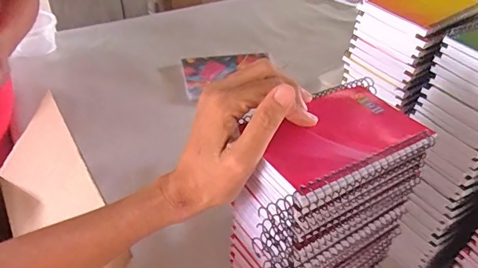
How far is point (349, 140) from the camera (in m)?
0.298
